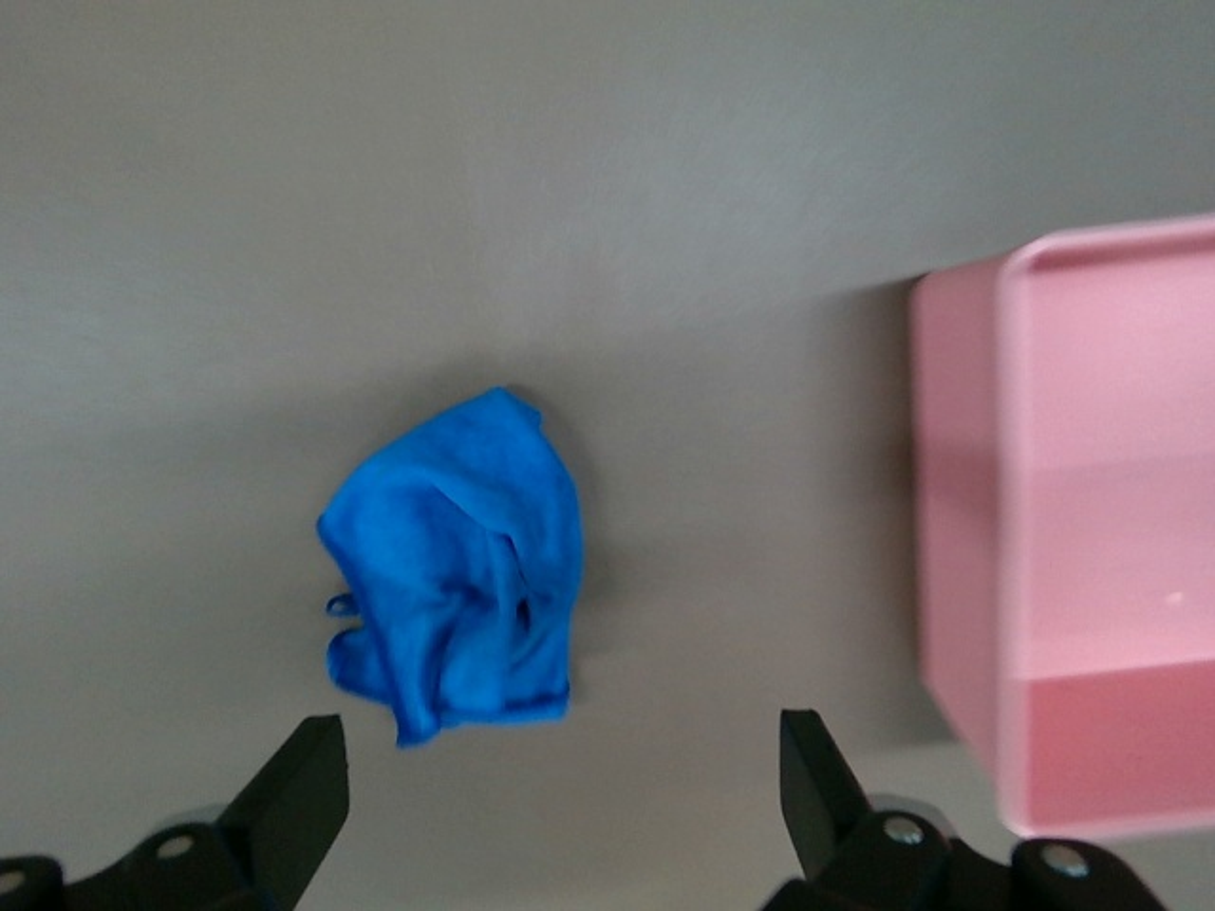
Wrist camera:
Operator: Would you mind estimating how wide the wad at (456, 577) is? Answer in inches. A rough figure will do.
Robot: approx. 4 inches
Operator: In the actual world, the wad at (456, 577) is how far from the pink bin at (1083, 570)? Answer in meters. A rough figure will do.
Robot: approx. 0.31 meters
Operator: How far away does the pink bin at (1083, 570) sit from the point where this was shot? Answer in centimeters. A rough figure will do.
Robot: approx. 37 centimeters
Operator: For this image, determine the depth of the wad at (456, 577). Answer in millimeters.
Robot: approx. 333 millimeters
